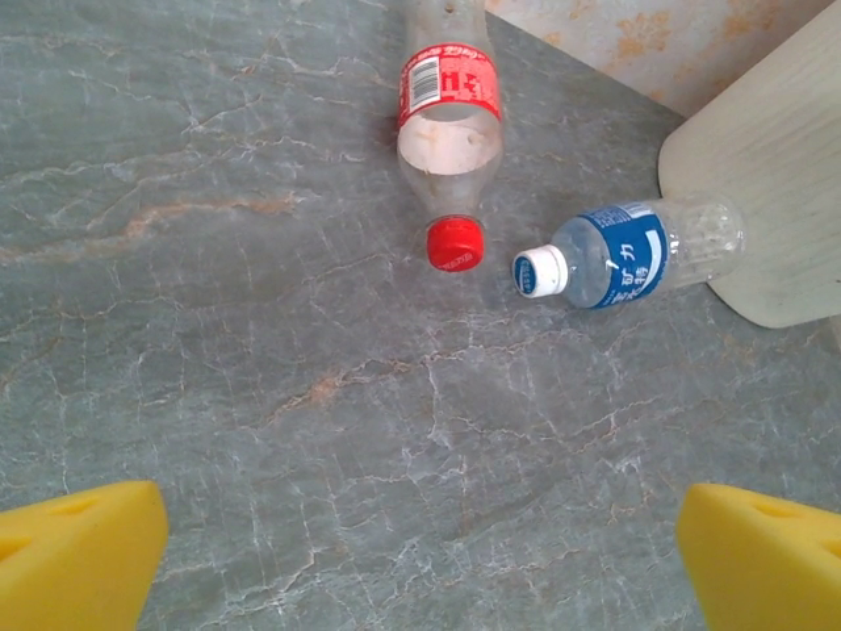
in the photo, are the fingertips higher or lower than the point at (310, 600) The fingertips are higher in the photo.
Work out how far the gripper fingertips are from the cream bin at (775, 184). About 40.2 cm straight-line.
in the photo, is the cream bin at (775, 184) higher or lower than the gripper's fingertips The cream bin at (775, 184) is higher in the photo.
